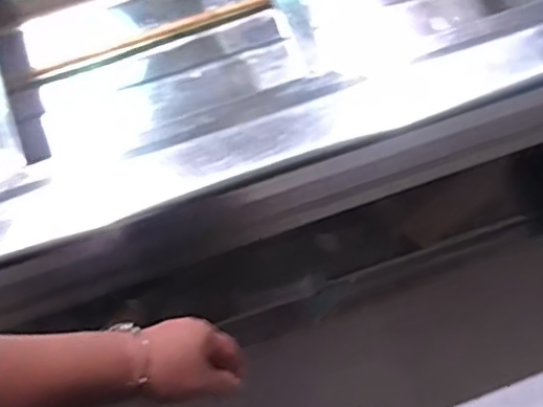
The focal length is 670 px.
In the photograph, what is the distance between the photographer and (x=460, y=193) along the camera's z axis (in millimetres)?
1186

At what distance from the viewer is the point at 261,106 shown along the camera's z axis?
0.718 metres

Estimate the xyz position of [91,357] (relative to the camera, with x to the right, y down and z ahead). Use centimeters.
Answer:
(-13.2, 11.5, 48.7)

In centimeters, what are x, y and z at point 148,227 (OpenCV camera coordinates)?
(-12.6, 2.7, 69.1)

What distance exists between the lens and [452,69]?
2.424ft

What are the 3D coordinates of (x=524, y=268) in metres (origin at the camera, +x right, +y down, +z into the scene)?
(0.540, 0.142, 1.412)

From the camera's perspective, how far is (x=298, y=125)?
688 mm

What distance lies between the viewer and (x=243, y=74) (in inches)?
35.52

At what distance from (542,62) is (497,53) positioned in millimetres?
48

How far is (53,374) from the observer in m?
0.457

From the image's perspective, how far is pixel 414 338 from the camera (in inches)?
52.29

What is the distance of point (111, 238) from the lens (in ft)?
2.228

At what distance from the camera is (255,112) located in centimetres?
71.5
